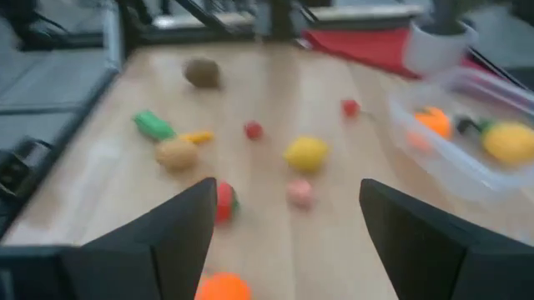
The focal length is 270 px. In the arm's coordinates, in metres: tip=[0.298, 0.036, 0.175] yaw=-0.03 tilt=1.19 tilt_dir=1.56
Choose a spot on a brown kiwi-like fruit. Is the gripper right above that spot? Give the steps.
Brown kiwi-like fruit: at (201, 72)
Spot straight below the gripper: below the picture
Offset right in the picture ≈ -0.137 m
Offset up in the picture ≈ 0.386 m
Picture right, in the arm's axes = (cos(yaw), sin(yaw)) = (cos(-0.03), sin(-0.03)) = (1.000, -0.030)
Picture up, in the arm's axes = (-sin(yaw), cos(yaw)) = (0.030, 1.000)
Move = offset right × picture right + offset up × picture up = -0.137 × (1.000, -0.030) + 0.386 × (0.030, 1.000) = (-0.125, 0.390) m
Goal = tip + move = (0.298, 0.036) + (-0.125, 0.390) = (0.173, 0.426) m
Distance to move = √((-0.125)² + 0.390²) = 0.410 m
Lined up (within 0.02 m)? 0.410 ≥ 0.02, so no
